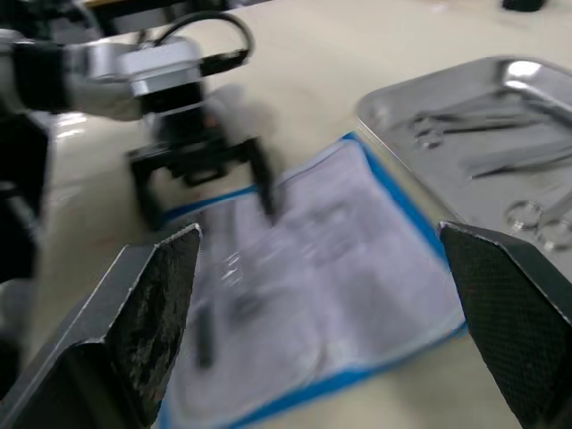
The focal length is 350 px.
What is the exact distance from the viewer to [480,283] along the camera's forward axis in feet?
0.264

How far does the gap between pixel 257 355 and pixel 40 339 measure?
0.479ft

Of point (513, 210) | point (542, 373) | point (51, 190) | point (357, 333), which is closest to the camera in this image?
point (542, 373)

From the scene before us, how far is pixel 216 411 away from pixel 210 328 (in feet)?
0.153

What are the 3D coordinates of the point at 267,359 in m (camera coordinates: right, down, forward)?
(-0.010, 0.082, 0.194)

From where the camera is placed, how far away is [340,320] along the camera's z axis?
0.204 m

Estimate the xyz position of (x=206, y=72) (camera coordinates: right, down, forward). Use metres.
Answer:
(-0.057, -0.099, 0.249)

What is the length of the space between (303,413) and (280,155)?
0.690 ft

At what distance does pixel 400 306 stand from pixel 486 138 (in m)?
0.194

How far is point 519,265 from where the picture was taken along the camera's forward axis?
2.64 inches

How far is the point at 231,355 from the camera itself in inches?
7.80

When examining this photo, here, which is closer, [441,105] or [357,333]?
[357,333]

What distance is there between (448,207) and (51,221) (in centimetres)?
32.7

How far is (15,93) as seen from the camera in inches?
11.03

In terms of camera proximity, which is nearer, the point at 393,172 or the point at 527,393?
the point at 527,393

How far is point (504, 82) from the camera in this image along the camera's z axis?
0.355 m

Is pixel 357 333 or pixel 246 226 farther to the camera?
pixel 246 226

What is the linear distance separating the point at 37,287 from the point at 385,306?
0.247 metres

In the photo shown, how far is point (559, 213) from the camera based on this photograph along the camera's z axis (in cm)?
24.4

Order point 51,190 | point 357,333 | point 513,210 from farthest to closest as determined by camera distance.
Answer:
point 51,190, point 513,210, point 357,333

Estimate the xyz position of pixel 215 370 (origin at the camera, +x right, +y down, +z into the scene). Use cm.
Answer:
(-3.9, 8.9, 19.3)

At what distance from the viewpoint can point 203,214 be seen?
27.8 cm

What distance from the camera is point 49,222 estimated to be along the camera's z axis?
302mm
